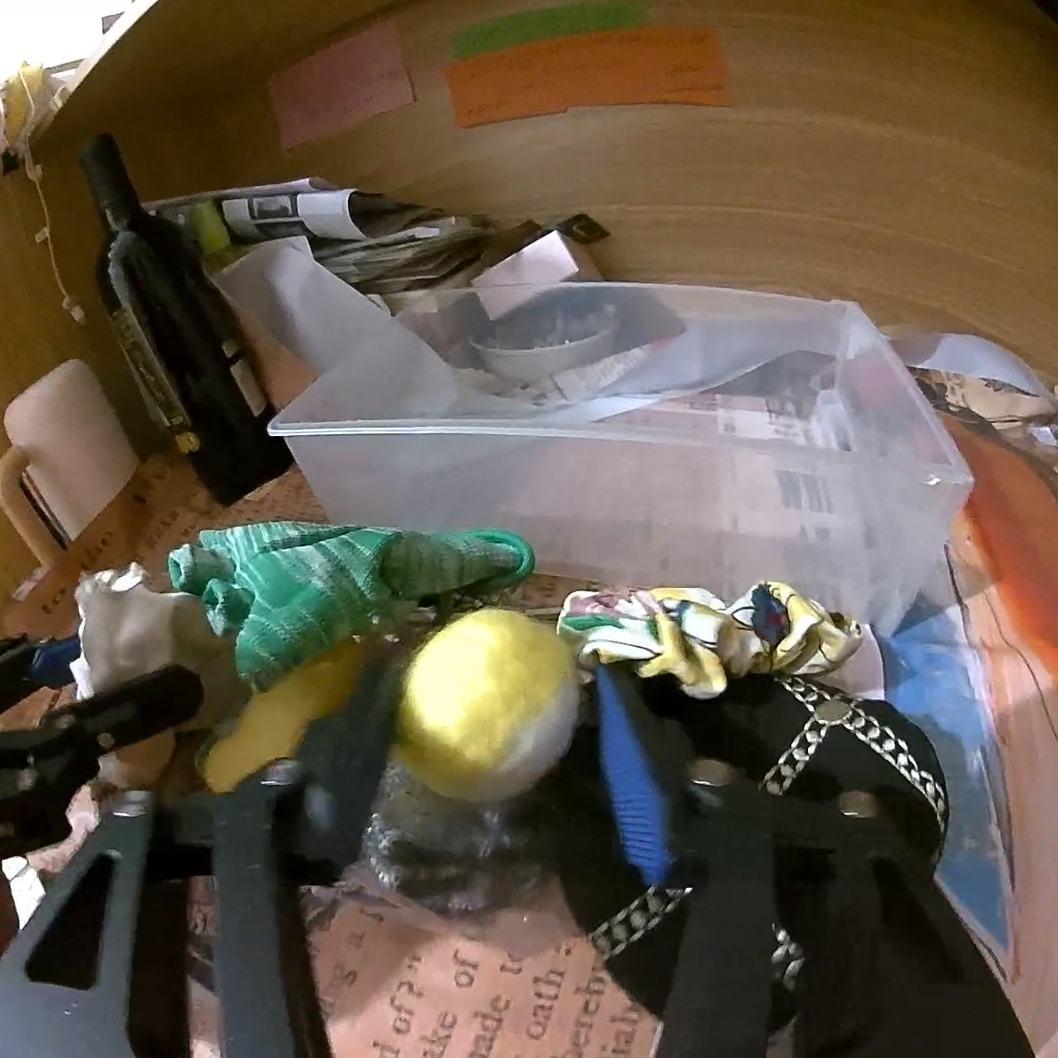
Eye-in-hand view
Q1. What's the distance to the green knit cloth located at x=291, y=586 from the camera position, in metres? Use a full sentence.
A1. The green knit cloth located at x=291, y=586 is at a depth of 0.131m.

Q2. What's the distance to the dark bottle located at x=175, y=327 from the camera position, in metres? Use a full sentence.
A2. The dark bottle located at x=175, y=327 is at a depth of 0.254m.

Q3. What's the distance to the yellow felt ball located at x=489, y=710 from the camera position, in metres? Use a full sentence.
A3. The yellow felt ball located at x=489, y=710 is at a depth of 0.098m.

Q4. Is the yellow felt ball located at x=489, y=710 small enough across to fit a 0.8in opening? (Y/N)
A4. N

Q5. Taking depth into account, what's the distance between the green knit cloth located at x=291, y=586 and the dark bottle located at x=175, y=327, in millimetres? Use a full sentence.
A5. The dark bottle located at x=175, y=327 lies at a distance from the green knit cloth located at x=291, y=586 of about 241mm.

